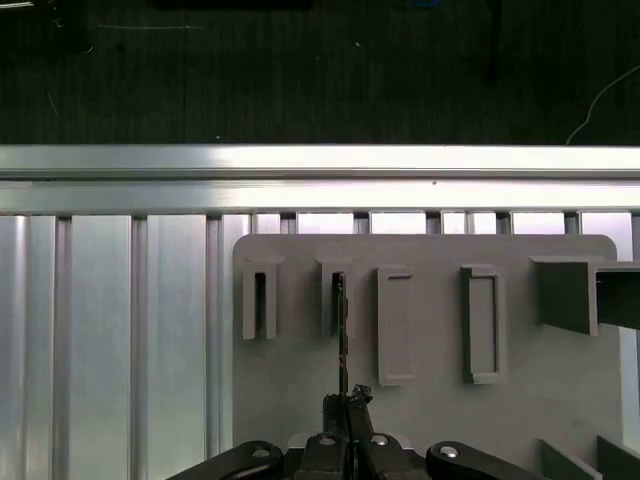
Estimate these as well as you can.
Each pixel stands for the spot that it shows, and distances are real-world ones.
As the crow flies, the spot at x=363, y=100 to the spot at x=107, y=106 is 67.6 centimetres.
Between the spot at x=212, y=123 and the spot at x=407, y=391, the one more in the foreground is the spot at x=407, y=391.
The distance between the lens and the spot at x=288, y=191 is 21.4 centimetres.
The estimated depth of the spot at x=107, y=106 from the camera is 103.0 centimetres.
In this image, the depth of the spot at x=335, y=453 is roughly 10.5 centimetres.
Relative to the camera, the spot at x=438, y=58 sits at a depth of 108.1 centimetres.
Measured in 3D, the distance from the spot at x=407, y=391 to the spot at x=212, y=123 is 97.9 centimetres.
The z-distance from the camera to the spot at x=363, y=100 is 106.3 centimetres.
